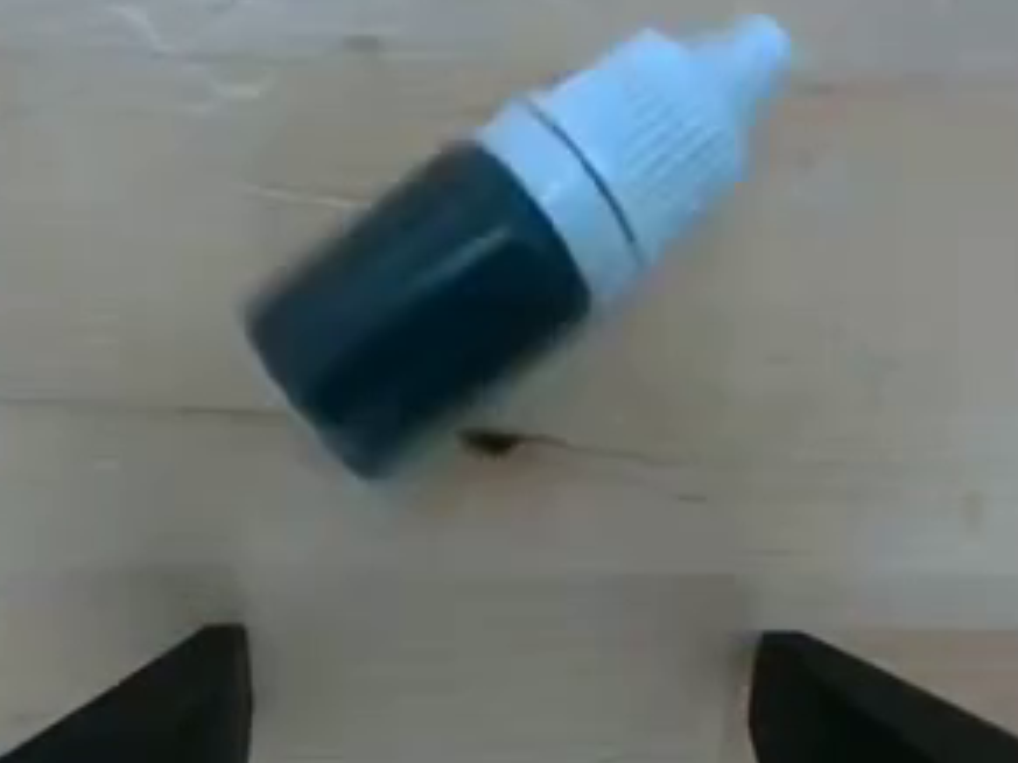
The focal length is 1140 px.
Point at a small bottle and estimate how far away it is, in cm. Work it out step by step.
Pixel: (519, 232)
Endpoints: (296, 402), (780, 34)
Size in the image = √((780 − 296)² + (402 − 34)²) = 608 px
Physical size ≈ 5.3 cm
Depth = focal length × physical size ÷ size in the image = 1140 × 5.3 ÷ 608 = 9.9 cm
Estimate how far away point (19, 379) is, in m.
0.102
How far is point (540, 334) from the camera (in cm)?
9.5
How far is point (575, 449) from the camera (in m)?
0.107
